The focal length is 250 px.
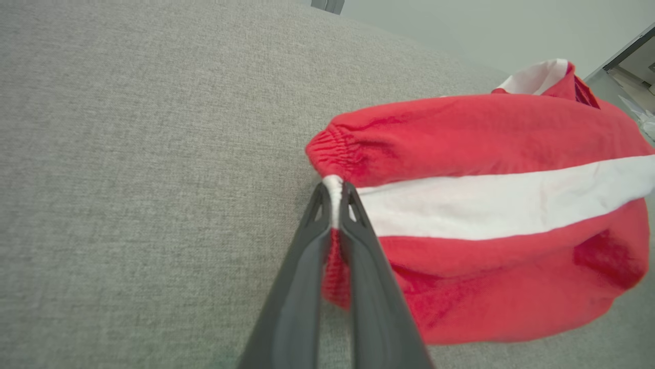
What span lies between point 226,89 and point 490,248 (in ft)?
0.595

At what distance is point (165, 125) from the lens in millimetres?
137

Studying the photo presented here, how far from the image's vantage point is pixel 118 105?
0.134 meters

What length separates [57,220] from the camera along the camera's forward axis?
9.9cm

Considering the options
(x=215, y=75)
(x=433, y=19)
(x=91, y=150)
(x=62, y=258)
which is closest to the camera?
(x=62, y=258)

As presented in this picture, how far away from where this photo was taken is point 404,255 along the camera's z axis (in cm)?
11.4

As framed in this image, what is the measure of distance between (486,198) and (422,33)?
68.2 cm

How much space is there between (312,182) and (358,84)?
111 millimetres

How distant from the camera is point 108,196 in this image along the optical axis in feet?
0.361

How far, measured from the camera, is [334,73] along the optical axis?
211 millimetres

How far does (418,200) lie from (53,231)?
0.163 metres

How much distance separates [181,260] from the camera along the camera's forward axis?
0.107 m

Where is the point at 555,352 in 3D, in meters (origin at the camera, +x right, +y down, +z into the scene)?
(0.141, 0.109, 0.143)

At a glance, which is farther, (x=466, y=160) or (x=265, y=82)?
(x=265, y=82)

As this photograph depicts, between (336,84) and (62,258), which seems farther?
(336,84)

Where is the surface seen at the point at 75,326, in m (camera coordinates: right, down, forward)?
(-0.092, 0.056, 0.086)

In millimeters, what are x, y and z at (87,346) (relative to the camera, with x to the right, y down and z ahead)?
(-87, 62, 84)

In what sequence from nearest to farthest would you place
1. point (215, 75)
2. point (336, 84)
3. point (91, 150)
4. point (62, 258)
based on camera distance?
point (62, 258) → point (91, 150) → point (215, 75) → point (336, 84)

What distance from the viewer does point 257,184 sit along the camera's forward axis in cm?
13.5

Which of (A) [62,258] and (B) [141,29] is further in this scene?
(B) [141,29]

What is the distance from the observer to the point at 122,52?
0.510 feet

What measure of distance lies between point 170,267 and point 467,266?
13.6 centimetres

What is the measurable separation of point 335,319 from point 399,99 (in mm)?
181
